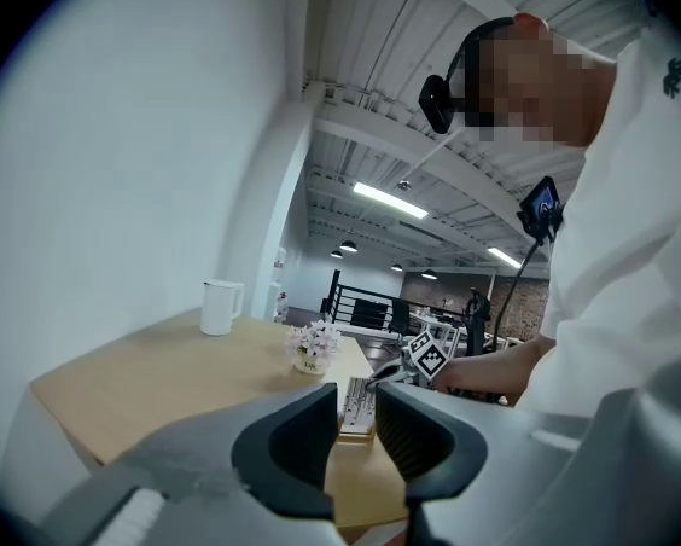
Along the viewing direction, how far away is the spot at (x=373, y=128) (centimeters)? 164.2 centimeters, roughly.
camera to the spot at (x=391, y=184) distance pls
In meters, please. The camera is 2.911 meters from the spot at (x=391, y=184).
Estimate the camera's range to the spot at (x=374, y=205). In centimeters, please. I'd say 362.5 centimeters.
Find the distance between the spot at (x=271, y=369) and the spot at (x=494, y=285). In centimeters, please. I'd say 489.0 centimeters.
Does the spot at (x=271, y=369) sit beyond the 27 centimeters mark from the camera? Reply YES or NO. YES.
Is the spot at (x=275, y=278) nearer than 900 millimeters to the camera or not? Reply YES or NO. NO.
